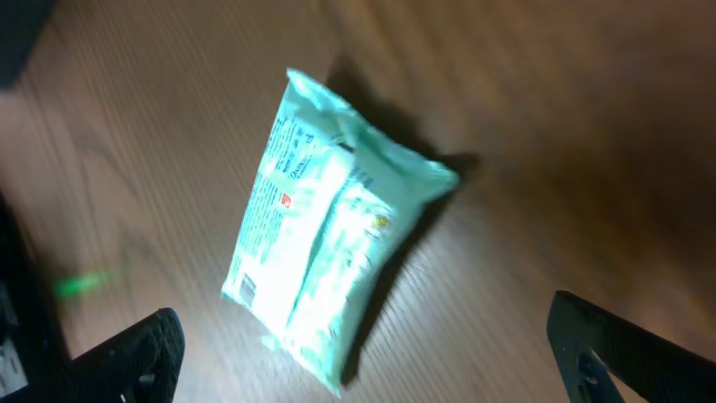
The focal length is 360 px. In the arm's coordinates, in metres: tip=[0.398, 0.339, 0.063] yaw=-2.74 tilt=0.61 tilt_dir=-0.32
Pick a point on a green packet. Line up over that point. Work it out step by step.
Green packet: at (347, 186)
Spot straight below the gripper: (428, 276)
Error right in the picture ≈ -0.024 m
Error up in the picture ≈ 0.037 m
Picture right, in the arm's axes = (cos(yaw), sin(yaw)) = (cos(-2.74), sin(-2.74)) = (-0.920, -0.391)
Picture up, in the arm's axes = (-sin(yaw), cos(yaw)) = (0.391, -0.920)
Move = error right · picture right + error up · picture up = -0.024 · (-0.920, -0.391) + 0.037 · (0.391, -0.920) = (0.037, -0.025) m
Goal = tip + move = (0.398, 0.339) + (0.037, -0.025) = (0.435, 0.314) m
Distance to move = √(0.037² + (-0.025)²) = 0.045 m
Lined up before the move (within 0.02 m)? 0.045 ≥ 0.02, so no
